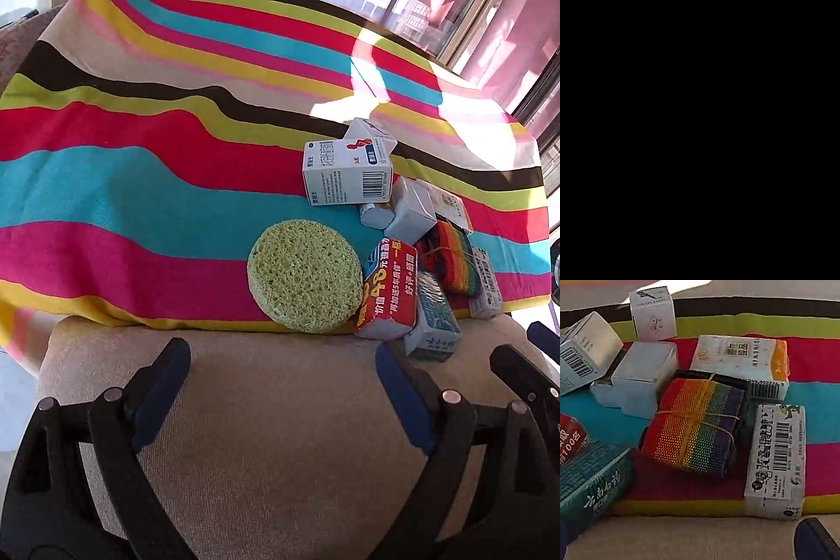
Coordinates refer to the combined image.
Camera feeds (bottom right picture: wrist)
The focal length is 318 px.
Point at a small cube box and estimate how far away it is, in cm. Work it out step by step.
Position in the image: (654, 312)
Edges: (632, 318), (674, 311)
Size in the image = sqrt((674 - 632)^2 + (318 - 311)^2) = 43 px
True size ≈ 3.9 cm
Depth = focal length * true size / size in the image = 318 * 3.9 / 43 = 28.8 cm
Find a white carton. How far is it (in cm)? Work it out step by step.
Position in the image: (777, 466)
Edges: (748, 459), (805, 463)
Size in the image = sqrt((805 - 748)^2 + (463 - 459)^2) = 57 px
True size ≈ 3.2 cm
Depth = focal length * true size / size in the image = 318 * 3.2 / 57 = 17.9 cm
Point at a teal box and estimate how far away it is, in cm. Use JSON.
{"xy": [576, 487], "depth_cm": 15.8}
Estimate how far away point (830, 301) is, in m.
0.328
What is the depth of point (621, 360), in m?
0.222
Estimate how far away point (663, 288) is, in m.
0.290
